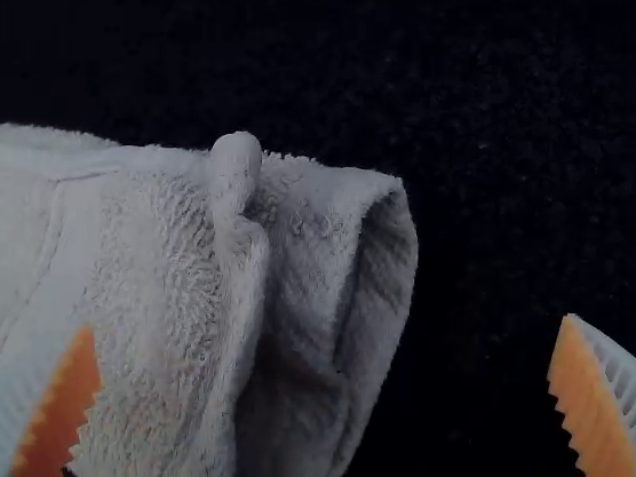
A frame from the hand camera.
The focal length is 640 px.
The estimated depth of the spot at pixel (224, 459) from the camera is 11.2cm.
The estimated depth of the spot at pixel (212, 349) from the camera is 12.1cm.
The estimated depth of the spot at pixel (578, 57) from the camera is 14.0cm.
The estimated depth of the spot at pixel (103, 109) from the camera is 20.3cm.
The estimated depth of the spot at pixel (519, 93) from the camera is 14.4cm.
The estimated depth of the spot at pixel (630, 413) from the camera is 9.1cm.
